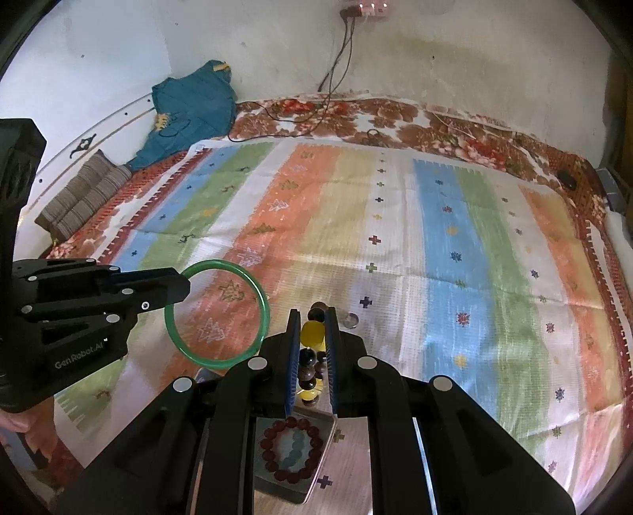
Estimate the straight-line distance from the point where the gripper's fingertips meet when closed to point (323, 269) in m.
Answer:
0.229

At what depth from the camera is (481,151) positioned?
1.930 ft

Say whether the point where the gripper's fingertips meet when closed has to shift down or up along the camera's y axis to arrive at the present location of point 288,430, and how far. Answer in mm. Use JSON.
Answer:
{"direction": "down", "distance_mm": 146}

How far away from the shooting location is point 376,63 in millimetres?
656

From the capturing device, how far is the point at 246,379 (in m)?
0.068

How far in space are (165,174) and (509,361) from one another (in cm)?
93.7

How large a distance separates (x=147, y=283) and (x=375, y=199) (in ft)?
1.400

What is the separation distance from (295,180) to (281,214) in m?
0.118

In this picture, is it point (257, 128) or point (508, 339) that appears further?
point (257, 128)

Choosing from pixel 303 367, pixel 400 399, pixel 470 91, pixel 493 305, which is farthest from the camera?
pixel 470 91

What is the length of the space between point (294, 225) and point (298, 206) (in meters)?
0.054

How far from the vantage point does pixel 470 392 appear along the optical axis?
220mm

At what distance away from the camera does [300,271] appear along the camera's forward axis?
0.359 m

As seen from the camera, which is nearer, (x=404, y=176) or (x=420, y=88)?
(x=404, y=176)

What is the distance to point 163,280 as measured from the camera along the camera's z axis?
0.131 meters

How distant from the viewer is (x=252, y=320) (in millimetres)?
314

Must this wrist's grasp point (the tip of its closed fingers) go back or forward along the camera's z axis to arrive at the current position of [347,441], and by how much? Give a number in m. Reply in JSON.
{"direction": "forward", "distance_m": 0.075}

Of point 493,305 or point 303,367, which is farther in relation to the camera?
point 493,305

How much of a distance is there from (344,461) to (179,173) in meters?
0.777

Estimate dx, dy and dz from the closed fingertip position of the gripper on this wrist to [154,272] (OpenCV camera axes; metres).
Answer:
(-0.108, -0.028, 0.006)

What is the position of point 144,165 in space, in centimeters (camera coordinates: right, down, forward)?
(-63.0, -34.2, 68.0)

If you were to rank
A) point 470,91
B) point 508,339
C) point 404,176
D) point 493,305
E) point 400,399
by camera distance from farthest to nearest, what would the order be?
1. point 470,91
2. point 404,176
3. point 493,305
4. point 508,339
5. point 400,399

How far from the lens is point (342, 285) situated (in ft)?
1.109

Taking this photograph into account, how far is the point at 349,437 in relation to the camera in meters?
0.206

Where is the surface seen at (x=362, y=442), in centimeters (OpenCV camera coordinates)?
(4.8, 19.2, 19.9)

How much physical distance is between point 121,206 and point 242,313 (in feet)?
1.887

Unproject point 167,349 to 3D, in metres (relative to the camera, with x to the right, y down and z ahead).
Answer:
(-0.206, 0.125, 0.274)
